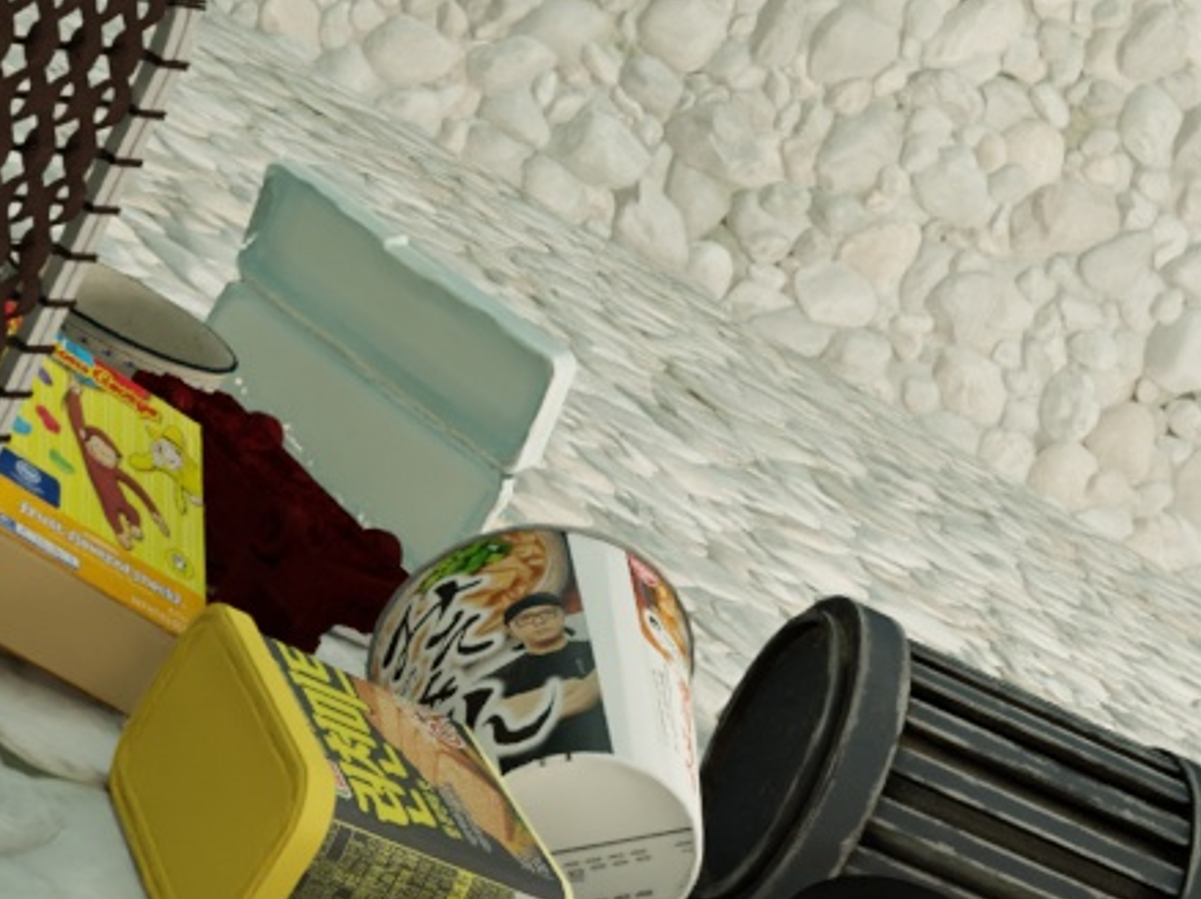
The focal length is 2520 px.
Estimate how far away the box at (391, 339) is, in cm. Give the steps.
Opposite edges: (238, 251), (541, 458)
Actual span ≈ 17.8 cm
Span in pixels = √((541 − 238)² + (458 − 251)²) = 367 px
Depth = focal length × actual span / span in pixels = 2520 × 17.8 / 367 = 122.2 cm
